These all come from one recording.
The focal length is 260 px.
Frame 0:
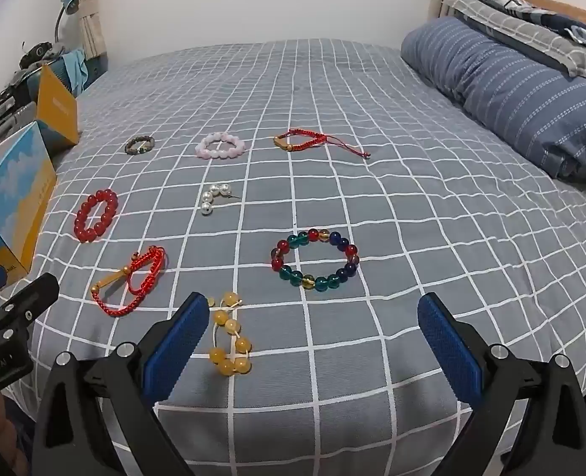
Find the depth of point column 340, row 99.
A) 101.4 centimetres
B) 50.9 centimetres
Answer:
B
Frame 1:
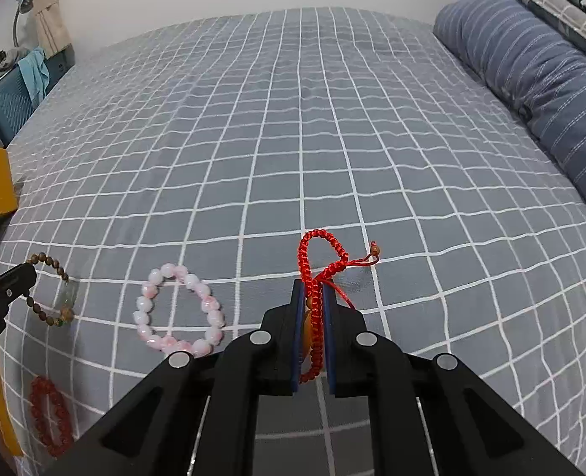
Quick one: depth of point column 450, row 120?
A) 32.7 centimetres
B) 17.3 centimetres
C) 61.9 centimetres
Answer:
A
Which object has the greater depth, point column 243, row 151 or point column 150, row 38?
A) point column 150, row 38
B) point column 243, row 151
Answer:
A
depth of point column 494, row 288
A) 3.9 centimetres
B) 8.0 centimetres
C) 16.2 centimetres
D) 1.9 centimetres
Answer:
C
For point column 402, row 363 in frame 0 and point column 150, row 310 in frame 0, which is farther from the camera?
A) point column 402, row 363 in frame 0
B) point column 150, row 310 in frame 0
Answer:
B
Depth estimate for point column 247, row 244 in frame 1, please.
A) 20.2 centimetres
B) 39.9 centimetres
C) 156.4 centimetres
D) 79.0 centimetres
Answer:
A
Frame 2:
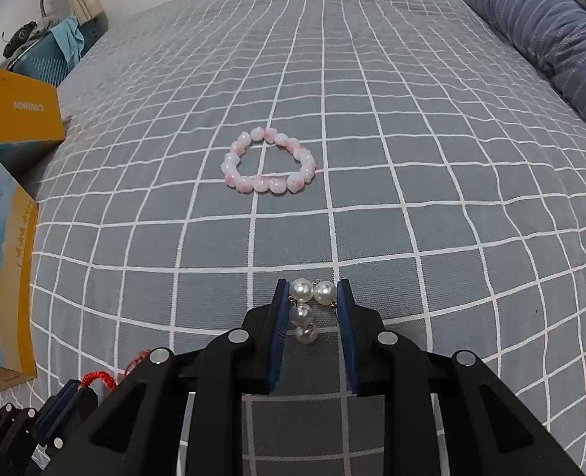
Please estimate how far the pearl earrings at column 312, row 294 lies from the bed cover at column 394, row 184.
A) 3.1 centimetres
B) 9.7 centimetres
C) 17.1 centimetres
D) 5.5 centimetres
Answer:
B
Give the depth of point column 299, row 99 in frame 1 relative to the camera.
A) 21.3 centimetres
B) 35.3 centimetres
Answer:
B
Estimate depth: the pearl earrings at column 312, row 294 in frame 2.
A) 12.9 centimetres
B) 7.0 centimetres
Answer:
A
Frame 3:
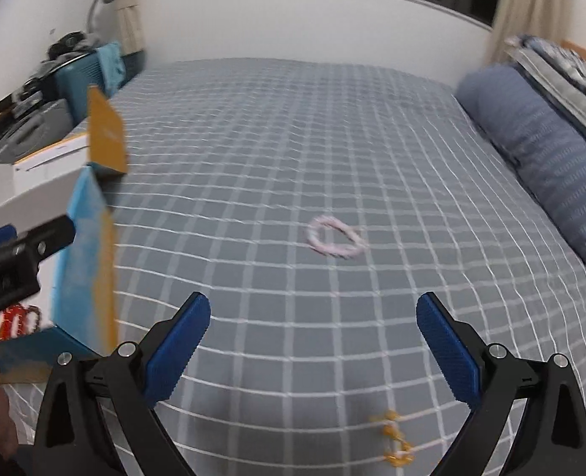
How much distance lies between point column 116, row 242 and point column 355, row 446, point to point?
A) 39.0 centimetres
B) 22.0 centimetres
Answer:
A
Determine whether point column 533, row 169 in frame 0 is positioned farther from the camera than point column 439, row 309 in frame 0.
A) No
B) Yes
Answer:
B
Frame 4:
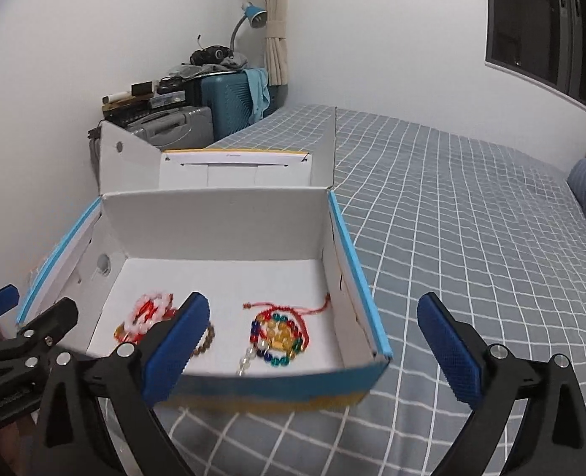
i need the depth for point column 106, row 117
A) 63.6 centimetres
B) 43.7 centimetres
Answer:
A
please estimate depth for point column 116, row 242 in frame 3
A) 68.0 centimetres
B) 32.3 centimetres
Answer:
B
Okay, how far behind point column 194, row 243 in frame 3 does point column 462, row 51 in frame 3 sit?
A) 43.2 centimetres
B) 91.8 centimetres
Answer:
A
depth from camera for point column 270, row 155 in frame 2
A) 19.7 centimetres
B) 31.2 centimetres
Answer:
A
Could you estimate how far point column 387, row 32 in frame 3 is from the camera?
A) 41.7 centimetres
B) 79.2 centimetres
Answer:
B
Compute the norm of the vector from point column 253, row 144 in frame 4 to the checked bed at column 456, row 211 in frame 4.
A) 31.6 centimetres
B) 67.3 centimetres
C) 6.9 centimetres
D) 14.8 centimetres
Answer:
B
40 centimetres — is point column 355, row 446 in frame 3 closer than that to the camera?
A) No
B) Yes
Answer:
B
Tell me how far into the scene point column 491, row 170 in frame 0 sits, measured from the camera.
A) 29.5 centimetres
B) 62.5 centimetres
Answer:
A
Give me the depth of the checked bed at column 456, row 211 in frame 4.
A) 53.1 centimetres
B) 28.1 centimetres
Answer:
A
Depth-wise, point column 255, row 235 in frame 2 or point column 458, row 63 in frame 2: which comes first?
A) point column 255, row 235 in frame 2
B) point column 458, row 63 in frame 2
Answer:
A
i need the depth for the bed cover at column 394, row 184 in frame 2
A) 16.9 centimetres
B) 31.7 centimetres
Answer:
A
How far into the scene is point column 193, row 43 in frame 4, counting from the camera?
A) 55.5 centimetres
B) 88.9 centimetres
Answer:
B
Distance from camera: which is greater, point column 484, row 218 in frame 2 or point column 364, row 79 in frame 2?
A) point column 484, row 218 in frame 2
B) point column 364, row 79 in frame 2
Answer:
B
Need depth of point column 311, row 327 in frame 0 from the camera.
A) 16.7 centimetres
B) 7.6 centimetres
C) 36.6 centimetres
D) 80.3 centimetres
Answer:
A
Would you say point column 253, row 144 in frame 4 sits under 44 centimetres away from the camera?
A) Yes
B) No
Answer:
B
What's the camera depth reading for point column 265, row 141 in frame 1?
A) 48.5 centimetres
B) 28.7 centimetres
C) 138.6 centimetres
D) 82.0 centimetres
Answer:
B
